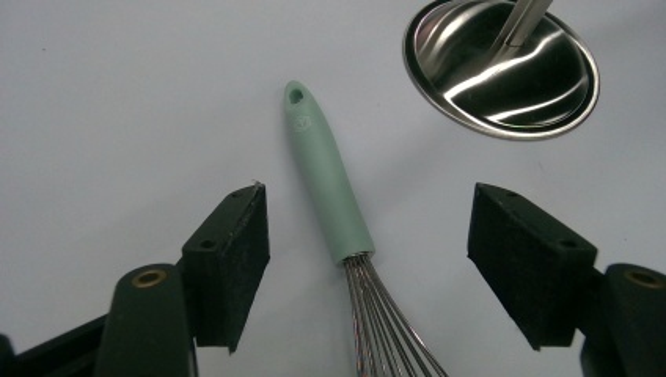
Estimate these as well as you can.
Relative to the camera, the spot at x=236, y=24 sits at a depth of 26.4 centimeters.
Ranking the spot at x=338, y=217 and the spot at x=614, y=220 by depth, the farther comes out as the spot at x=614, y=220.
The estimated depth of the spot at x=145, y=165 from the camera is 20.7 centimeters.
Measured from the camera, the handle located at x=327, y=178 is 18.3 centimeters away.
